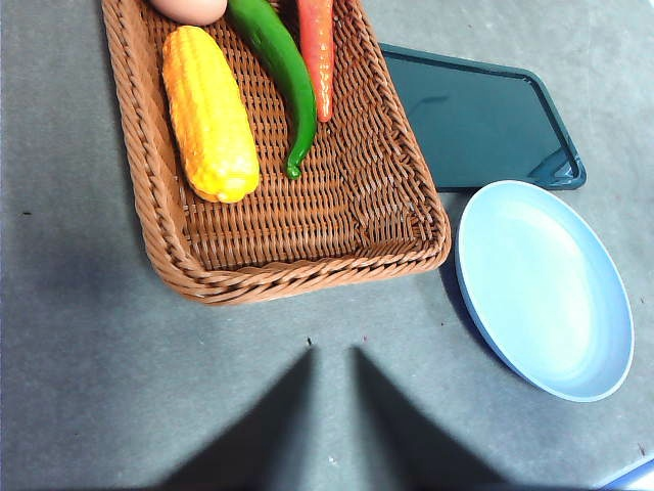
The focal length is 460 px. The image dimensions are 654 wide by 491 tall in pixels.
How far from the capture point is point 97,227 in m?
0.282

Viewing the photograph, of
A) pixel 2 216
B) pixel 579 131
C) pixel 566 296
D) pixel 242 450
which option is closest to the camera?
pixel 242 450

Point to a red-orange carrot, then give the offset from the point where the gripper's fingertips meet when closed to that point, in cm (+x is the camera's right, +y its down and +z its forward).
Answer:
(318, 52), offset (-1.4, -18.0, 24.0)

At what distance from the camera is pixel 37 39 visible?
31.5 cm

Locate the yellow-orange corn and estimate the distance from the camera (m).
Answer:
(209, 114), 0.276 m

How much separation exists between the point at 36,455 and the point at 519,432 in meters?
0.317

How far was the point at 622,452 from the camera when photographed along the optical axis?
0.396 m

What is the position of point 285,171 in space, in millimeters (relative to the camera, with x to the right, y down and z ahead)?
(-36, -55, 340)

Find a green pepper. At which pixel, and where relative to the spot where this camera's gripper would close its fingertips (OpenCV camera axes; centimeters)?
(277, 61), offset (-4.5, -17.0, 23.1)

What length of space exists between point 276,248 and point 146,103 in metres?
0.118

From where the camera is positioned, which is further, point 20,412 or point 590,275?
point 590,275

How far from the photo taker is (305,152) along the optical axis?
0.343 m

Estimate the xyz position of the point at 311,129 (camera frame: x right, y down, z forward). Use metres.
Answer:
(-0.018, -0.087, 0.346)

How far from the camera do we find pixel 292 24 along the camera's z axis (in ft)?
1.267

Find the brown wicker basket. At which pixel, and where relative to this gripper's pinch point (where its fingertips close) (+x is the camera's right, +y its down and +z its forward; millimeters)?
(308, 277), offset (-16, -12, 140)

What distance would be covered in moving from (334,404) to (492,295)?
0.180 metres

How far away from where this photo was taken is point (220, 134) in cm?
27.0

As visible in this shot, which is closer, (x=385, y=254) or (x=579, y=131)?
(x=385, y=254)

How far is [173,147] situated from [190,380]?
0.484ft

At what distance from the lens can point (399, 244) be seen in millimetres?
324

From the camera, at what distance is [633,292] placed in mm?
500
